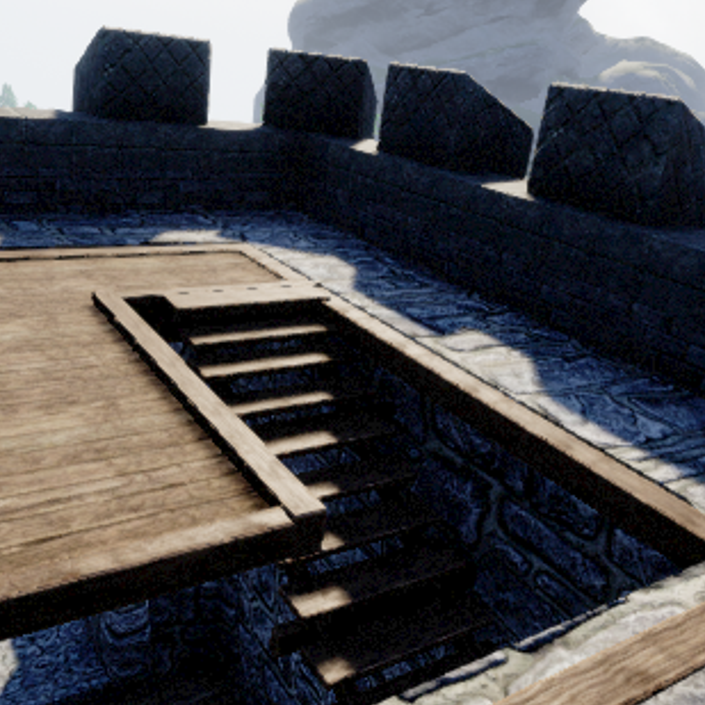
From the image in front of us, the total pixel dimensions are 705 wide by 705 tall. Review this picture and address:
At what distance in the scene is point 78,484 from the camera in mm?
3433

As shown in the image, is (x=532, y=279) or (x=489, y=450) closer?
(x=489, y=450)

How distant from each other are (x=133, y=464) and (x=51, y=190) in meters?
5.75

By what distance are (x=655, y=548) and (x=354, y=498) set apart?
11.3 feet

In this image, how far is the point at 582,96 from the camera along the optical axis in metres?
6.47

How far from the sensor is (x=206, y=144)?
915 centimetres

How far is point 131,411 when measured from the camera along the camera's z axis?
4175 mm

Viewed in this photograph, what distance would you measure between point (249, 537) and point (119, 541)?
1.83 ft

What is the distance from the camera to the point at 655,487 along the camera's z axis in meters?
4.07

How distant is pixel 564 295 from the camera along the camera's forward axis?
21.3ft

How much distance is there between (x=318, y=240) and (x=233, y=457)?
5254mm

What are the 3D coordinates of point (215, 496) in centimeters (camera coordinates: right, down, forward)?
(-67, 70, 350)

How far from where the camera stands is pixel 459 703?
8.24 ft

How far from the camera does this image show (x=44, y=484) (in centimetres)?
340

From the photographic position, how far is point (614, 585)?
453 centimetres

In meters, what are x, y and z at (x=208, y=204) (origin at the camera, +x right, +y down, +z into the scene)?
(-1.87, -1.90, 9.46)

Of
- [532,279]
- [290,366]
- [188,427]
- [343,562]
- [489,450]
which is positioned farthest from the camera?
[343,562]

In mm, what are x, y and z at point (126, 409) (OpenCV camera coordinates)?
(-1320, 337, 4193)

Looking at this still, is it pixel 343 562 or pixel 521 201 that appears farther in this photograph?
pixel 343 562

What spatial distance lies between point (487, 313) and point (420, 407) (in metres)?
1.36

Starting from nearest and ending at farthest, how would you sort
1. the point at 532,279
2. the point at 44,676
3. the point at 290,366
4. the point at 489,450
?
the point at 489,450 → the point at 290,366 → the point at 532,279 → the point at 44,676

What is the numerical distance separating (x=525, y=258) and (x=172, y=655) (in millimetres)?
7336

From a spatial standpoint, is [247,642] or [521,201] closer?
[521,201]
